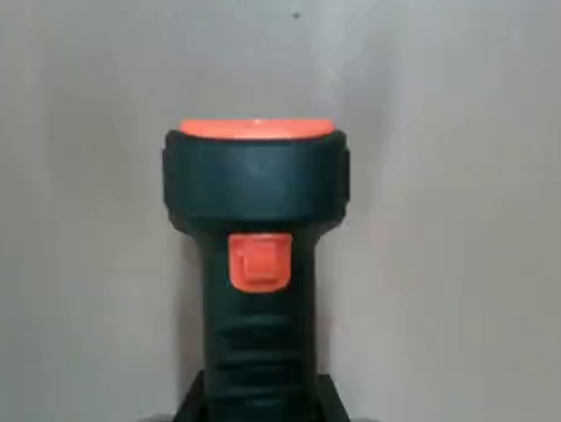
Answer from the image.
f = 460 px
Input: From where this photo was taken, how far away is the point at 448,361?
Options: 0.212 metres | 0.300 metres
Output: 0.212 metres
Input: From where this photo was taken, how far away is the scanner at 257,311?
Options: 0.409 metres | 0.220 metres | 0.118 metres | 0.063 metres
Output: 0.118 metres
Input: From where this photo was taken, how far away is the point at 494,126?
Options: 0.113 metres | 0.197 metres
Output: 0.197 metres
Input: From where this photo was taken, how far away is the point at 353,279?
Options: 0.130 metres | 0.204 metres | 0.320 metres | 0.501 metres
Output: 0.204 metres
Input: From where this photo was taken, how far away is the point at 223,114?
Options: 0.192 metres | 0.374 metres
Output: 0.192 metres
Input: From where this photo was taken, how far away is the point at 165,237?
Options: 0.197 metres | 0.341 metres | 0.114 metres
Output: 0.197 metres
